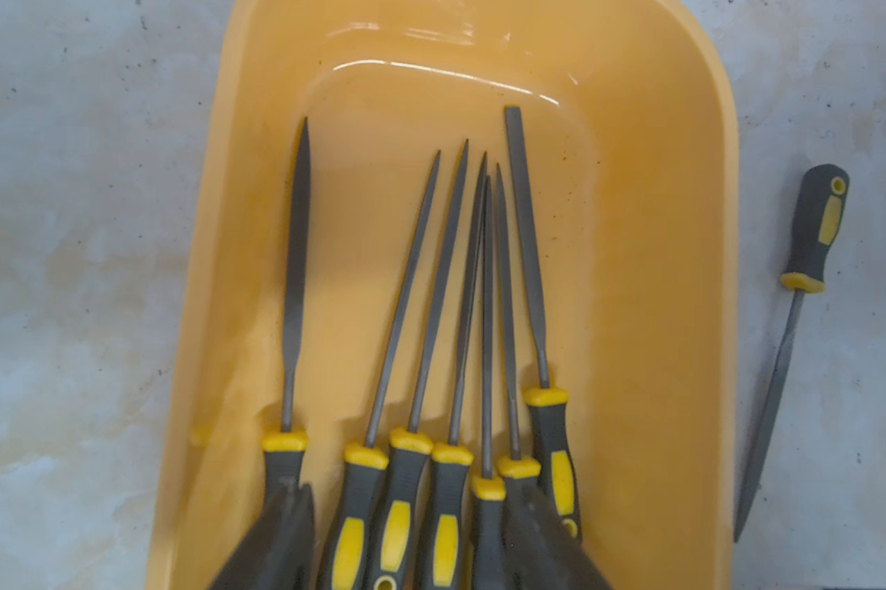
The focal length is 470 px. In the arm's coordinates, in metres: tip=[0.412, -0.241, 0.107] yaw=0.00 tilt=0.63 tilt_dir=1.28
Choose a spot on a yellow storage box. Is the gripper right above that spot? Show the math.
Yellow storage box: pixel (650, 156)
Where the gripper would land: (345, 401)
Gap right in the picture: about 0.113 m
Gap up in the picture: about 0.087 m
Picture right, in the arm's axes = (cos(yaw), sin(yaw)) = (cos(0.00), sin(0.00)) = (1.000, 0.000)
Picture up, in the arm's axes = (-sin(yaw), cos(yaw)) = (0.000, 1.000)
Move = gap right * picture right + gap up * picture up = 0.113 * (1.000, 0.000) + 0.087 * (0.000, 1.000) = (0.113, 0.087) m
New position = tip + move = (0.412, -0.241) + (0.113, 0.087) = (0.525, -0.154) m
Length of the move = sqrt(0.113^2 + 0.087^2) = 0.143 m
Lined up (within 0.02 m)? 0.143 >= 0.02, so no
